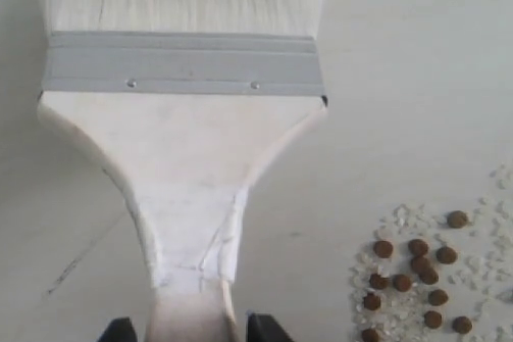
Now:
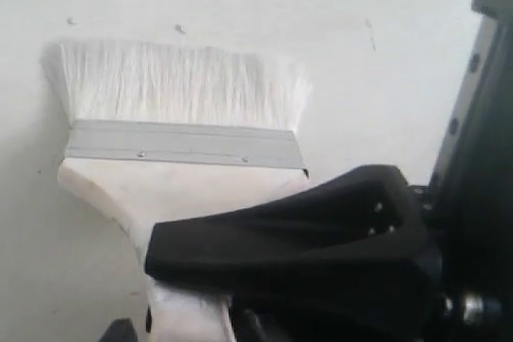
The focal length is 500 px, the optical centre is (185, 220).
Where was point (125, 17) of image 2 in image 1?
out of view
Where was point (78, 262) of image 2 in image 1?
hidden
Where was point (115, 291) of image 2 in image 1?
[272, 231]
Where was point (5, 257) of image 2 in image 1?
hidden
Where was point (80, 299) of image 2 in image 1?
hidden
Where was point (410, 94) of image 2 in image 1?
out of view
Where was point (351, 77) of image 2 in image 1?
out of view
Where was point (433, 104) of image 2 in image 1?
out of view
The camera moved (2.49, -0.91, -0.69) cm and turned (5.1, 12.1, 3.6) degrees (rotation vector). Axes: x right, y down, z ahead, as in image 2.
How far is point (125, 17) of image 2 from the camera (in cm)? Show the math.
Match in image 1: out of view, so can't triangulate
Depth by eye: about 22.1 cm
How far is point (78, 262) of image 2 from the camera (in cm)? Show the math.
Match in image 1: hidden, so can't triangulate
Depth by eye: about 23.4 cm
